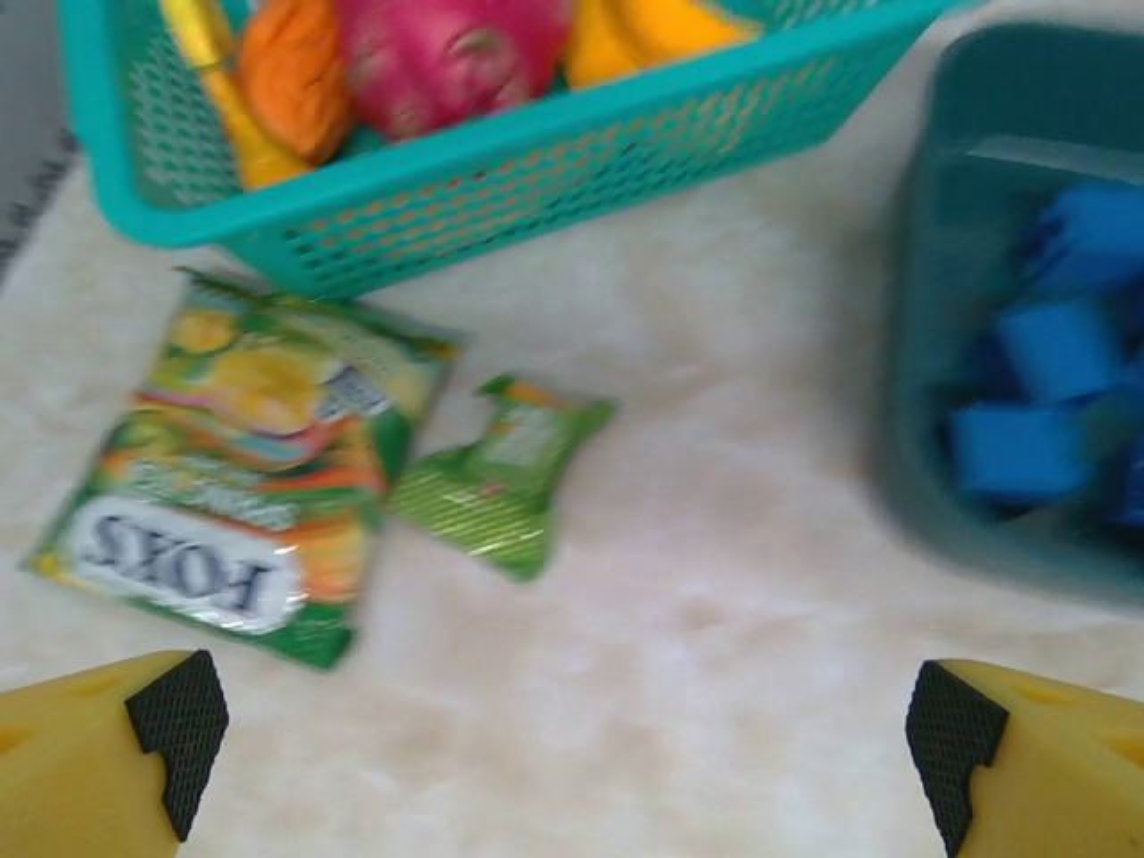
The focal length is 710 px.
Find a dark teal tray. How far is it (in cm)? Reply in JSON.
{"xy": [1034, 102], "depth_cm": 31.9}
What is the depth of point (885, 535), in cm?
28.2
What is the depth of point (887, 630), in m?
0.268
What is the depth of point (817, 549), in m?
0.281
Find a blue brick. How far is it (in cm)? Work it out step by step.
Pixel: (1019, 454)
Edge pixels: (1021, 404), (1021, 506)
Apparent span = 506 - 404 = 102 px
Actual span ≈ 3.8 cm
Distance from the camera = focal length × actual span / apparent span = 710 × 3.8 / 102 = 26.5 cm
